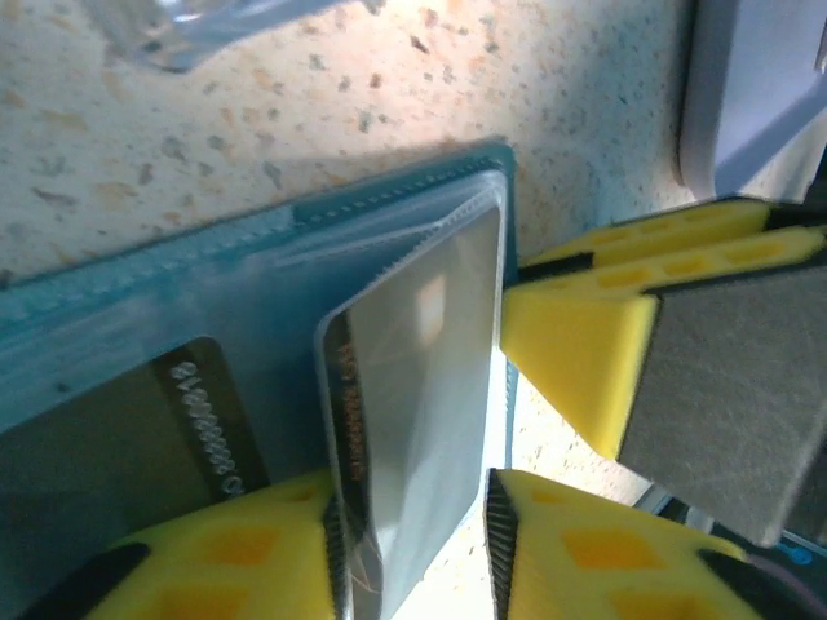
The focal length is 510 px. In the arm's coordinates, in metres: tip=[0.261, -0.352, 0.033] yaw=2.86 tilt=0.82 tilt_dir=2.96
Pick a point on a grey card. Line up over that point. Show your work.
Grey card: pixel (420, 389)
Going straight down, the gripper lands at: (399, 479)
Offset right in the image ~ 0.008 m
Offset up in the image ~ 0.016 m
Image right, in the arm's axes = (cos(yaw), sin(yaw)) = (cos(2.86), sin(2.86)) = (-0.961, 0.278)
Image up, in the arm's axes = (-sin(yaw), cos(yaw)) = (-0.278, -0.961)
Move = offset right * image right + offset up * image up = 0.008 * (-0.961, 0.278) + 0.016 * (-0.278, -0.961) = (-0.012, -0.013) m
Target = tip + move = (0.261, -0.352) + (-0.012, -0.013) = (0.249, -0.365) m
Distance to move = sqrt((-0.012)**2 + (-0.013)**2) = 0.018 m
Lined up before moving (within 0.02 m)? 0.018 < 0.02, so yes
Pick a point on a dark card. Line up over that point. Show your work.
Dark card: pixel (144, 446)
Going straight down, the gripper lands at: (399, 479)
Offset right in the image ~ -0.038 m
Offset up in the image ~ 0.022 m
Image right, in the arm's axes = (cos(yaw), sin(yaw)) = (cos(2.86), sin(2.86)) = (-0.961, 0.278)
Image up, in the arm's axes = (-sin(yaw), cos(yaw)) = (-0.278, -0.961)
Move = offset right * image right + offset up * image up = -0.038 * (-0.961, 0.278) + 0.022 * (-0.278, -0.961) = (0.030, -0.032) m
Target = tip + move = (0.261, -0.352) + (0.030, -0.032) = (0.291, -0.384) m
Distance to move = sqrt(0.030**2 + (-0.032)**2) = 0.044 m
Lined up before moving (within 0.02 m)? 0.044 >= 0.02, so no
